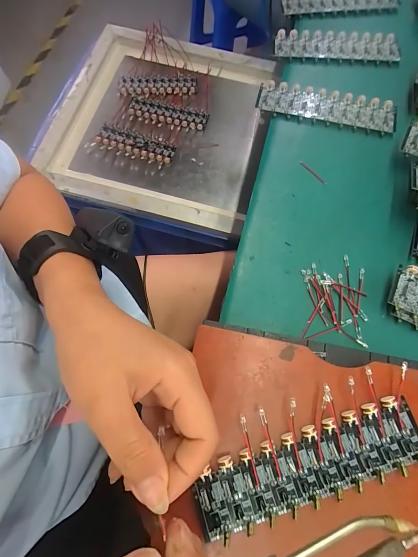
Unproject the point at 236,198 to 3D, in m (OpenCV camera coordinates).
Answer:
(0.051, -0.147, 0.529)

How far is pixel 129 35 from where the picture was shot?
0.62m

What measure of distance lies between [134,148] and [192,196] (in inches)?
5.86

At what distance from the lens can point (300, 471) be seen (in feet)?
0.68

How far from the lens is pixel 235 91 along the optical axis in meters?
0.60

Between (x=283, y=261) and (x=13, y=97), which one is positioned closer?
(x=283, y=261)

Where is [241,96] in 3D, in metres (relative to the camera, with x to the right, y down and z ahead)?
(0.069, -0.384, 0.599)

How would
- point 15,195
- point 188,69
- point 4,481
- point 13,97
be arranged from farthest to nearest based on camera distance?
point 13,97
point 188,69
point 15,195
point 4,481

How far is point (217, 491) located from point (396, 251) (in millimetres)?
267

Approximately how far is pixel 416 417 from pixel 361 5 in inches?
20.19

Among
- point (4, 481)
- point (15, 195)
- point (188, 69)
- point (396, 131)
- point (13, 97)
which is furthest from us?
point (13, 97)

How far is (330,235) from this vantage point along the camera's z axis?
0.997 ft

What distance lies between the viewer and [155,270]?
47.5 cm

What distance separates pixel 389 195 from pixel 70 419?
16.06 inches

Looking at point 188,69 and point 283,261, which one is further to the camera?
point 188,69

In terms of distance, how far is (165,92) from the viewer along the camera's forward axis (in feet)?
1.94

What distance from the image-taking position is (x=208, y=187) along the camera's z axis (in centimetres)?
54.5

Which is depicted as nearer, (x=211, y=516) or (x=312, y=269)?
(x=211, y=516)

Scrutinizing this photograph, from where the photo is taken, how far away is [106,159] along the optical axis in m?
0.56

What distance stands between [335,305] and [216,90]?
0.55m

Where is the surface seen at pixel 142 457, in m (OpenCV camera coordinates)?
(-0.033, 0.088, 0.148)

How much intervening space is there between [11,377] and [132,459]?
4.30 inches

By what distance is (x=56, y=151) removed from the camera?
538 mm
